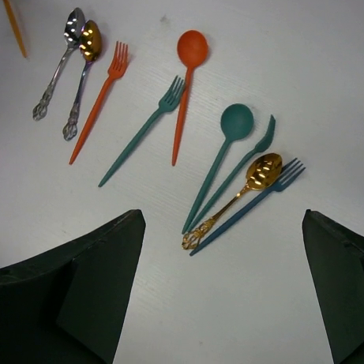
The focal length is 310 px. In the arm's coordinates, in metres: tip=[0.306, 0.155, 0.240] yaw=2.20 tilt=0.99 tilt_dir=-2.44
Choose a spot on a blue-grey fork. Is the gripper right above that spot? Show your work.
Blue-grey fork: pixel (260, 199)
Going straight down, the gripper lands at: (245, 214)
Offset right in the picture ≈ 0.019 m
Offset up in the picture ≈ 0.019 m
Picture right, in the arm's axes = (cos(yaw), sin(yaw)) = (cos(2.20), sin(2.20)) = (-0.589, 0.808)
Picture up, in the arm's axes = (-sin(yaw), cos(yaw)) = (-0.808, -0.589)
Move = offset right × picture right + offset up × picture up = 0.019 × (-0.589, 0.808) + 0.019 × (-0.808, -0.589) = (-0.027, 0.004) m
New position = tip + move = (0.306, 0.155) + (-0.027, 0.004) = (0.279, 0.159) m
Length of the move = √((-0.027)² + 0.004²) = 0.027 m
Lined up (within 0.02 m)? 0.027 ≥ 0.02, so no
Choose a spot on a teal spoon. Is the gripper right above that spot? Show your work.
Teal spoon: pixel (220, 154)
Going straight down, the gripper lands at: (245, 214)
Offset right in the picture ≈ -0.029 m
Offset up in the picture ≈ 0.074 m
Picture right, in the arm's axes = (cos(yaw), sin(yaw)) = (cos(2.20), sin(2.20)) = (-0.589, 0.808)
Picture up, in the arm's axes = (-sin(yaw), cos(yaw)) = (-0.808, -0.589)
Move = offset right × picture right + offset up × picture up = -0.029 × (-0.589, 0.808) + 0.074 × (-0.808, -0.589) = (-0.043, -0.067) m
New position = tip + move = (0.306, 0.155) + (-0.043, -0.067) = (0.263, 0.088) m
Length of the move = √((-0.043)² + (-0.067)²) = 0.080 m
Lined up (within 0.02 m)? 0.080 ≥ 0.02, so no
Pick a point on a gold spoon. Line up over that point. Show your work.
Gold spoon: pixel (244, 190)
Going straight down, the gripper lands at: (245, 214)
Offset right in the picture ≈ -0.001 m
Offset up in the picture ≈ 0.029 m
Picture right, in the arm's axes = (cos(yaw), sin(yaw)) = (cos(2.20), sin(2.20)) = (-0.589, 0.808)
Picture up, in the arm's axes = (-sin(yaw), cos(yaw)) = (-0.808, -0.589)
Move = offset right × picture right + offset up × picture up = -0.001 × (-0.589, 0.808) + 0.029 × (-0.808, -0.589) = (-0.023, -0.018) m
New position = tip + move = (0.306, 0.155) + (-0.023, -0.018) = (0.283, 0.137) m
Length of the move = √((-0.023)² + (-0.018)²) = 0.029 m
Lined up to begin with (within 0.02 m)? 0.029 ≥ 0.02, so no
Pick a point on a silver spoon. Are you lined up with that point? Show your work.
Silver spoon: pixel (59, 64)
Going straight down, the gripper lands at: (245, 214)
Offset right in the picture ≈ -0.256 m
Offset up in the picture ≈ 0.207 m
Picture right, in the arm's axes = (cos(yaw), sin(yaw)) = (cos(2.20), sin(2.20)) = (-0.589, 0.808)
Picture up, in the arm's axes = (-sin(yaw), cos(yaw)) = (-0.808, -0.589)
Move = offset right × picture right + offset up × picture up = -0.256 × (-0.589, 0.808) + 0.207 × (-0.808, -0.589) = (-0.016, -0.329) m
New position = tip + move = (0.306, 0.155) + (-0.016, -0.329) = (0.290, -0.174) m
Length of the move = √((-0.016)² + (-0.329)²) = 0.329 m
Lined up (within 0.02 m)? 0.329 ≥ 0.02, so no
